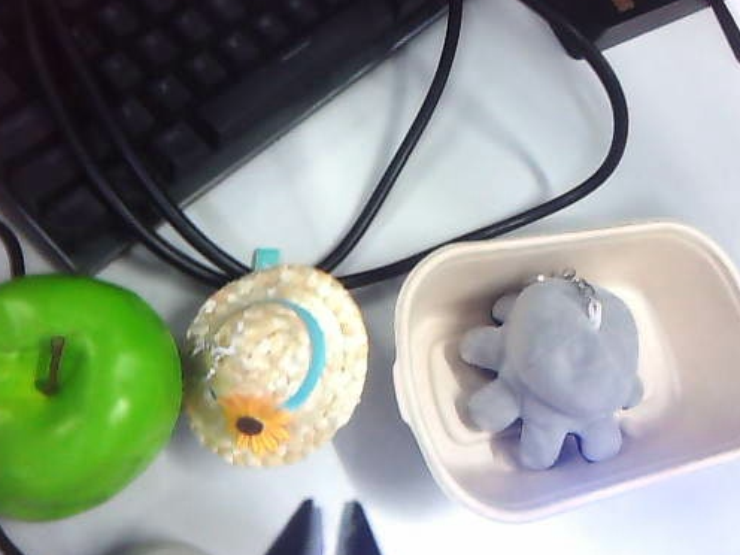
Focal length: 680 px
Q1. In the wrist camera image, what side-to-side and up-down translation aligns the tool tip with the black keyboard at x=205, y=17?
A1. To face the black keyboard head-on, the hand should translate 7.9 cm left and 2.0 cm up.

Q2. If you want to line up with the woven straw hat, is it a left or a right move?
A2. Relative to my fingers, the woven straw hat is on my left.

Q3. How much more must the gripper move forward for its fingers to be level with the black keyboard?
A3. The approach depth from the fingertips to the black keyboard is about 24.6 cm.

